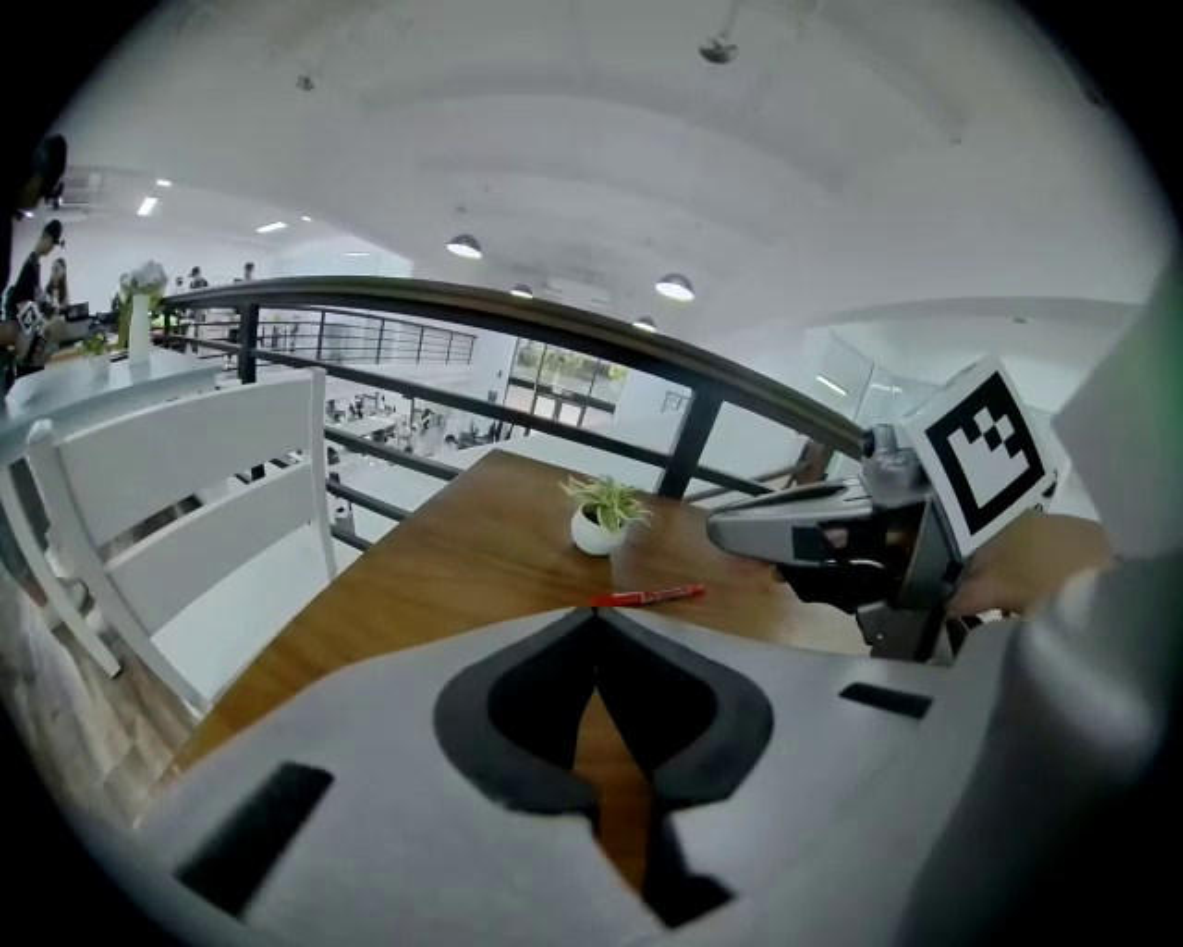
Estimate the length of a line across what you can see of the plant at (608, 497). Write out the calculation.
Real span ~ 4.6 cm
Edge pixels: (594, 518), (620, 483)
Apparent span = sqrt((620 - 594)**2 + (518 - 483)**2) = 44 px
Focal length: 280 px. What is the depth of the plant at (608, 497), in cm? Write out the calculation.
Depth = focal length * real span / apparent span = 280 * 4.6 / 44 = 29.3 cm
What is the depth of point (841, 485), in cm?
14.0
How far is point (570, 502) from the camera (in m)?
0.400
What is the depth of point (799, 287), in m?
2.303
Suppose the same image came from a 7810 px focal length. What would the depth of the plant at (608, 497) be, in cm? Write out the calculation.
Depth = focal length * real span / apparent span = 7810 * 4.6 / 44 = 816.5 cm
